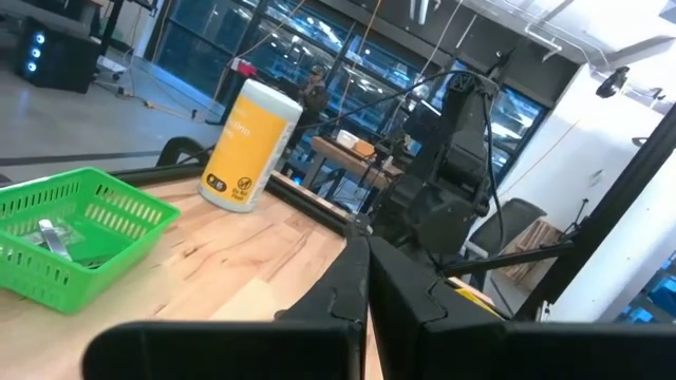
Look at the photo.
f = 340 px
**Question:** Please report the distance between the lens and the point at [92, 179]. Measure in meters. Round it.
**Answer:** 0.4m

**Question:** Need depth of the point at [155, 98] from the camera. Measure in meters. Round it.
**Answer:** 3.8m

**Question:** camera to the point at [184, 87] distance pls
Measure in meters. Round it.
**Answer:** 4.5m

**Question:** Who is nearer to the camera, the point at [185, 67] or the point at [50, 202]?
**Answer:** The point at [50, 202]

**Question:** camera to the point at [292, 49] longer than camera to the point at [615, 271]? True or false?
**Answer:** True

